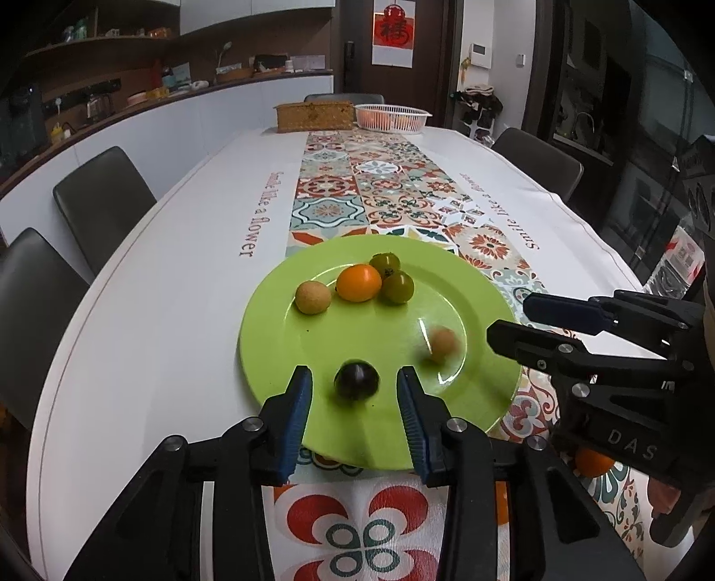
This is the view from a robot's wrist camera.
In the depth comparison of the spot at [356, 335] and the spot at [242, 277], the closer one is the spot at [356, 335].
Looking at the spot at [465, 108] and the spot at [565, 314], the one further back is the spot at [465, 108].
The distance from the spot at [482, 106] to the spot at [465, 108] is eighteen centimetres.
